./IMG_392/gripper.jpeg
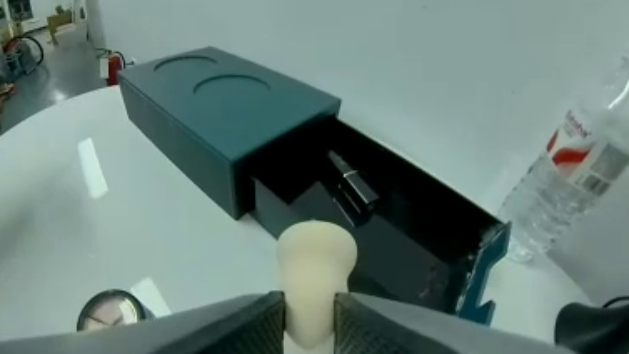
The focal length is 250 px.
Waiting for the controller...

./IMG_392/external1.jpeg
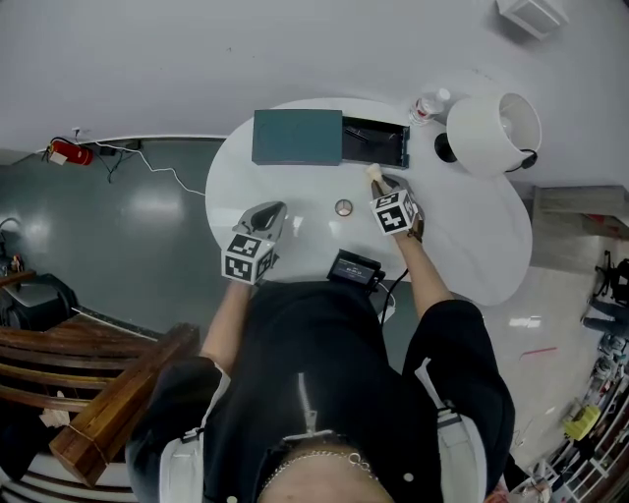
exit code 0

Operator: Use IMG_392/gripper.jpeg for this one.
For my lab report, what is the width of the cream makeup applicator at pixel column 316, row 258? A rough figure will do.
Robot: 3 centimeters.
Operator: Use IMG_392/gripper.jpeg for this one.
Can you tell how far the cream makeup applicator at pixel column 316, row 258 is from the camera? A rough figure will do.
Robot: 11 centimeters.
